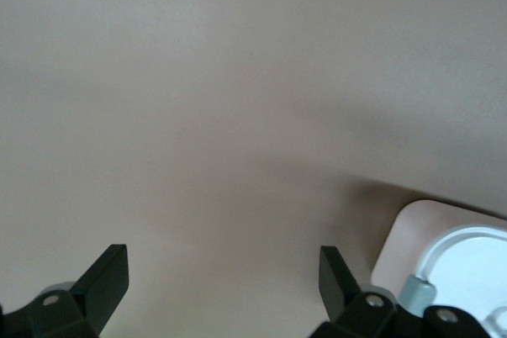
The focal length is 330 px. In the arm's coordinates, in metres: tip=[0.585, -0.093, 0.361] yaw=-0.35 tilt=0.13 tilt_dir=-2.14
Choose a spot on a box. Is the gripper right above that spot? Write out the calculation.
Box: pixel (444, 258)
Where the gripper would land: (243, 129)
Offset right in the picture ~ 0.247 m
Offset up in the picture ~ -0.135 m
Picture right, in the arm's axes = (cos(yaw), sin(yaw)) = (cos(-0.35), sin(-0.35)) = (0.939, -0.343)
Picture up, in the arm's axes = (-sin(yaw), cos(yaw)) = (0.343, 0.939)
Move = offset right * picture right + offset up * picture up = 0.247 * (0.939, -0.343) + (-0.135) * (0.343, 0.939) = (0.186, -0.211) m
New position = tip + move = (0.585, -0.093) + (0.186, -0.211) = (0.771, -0.304) m
Distance to move = sqrt(0.186**2 + (-0.211)**2) = 0.281 m
Lined up (within 0.02 m)? 0.281 >= 0.02, so no
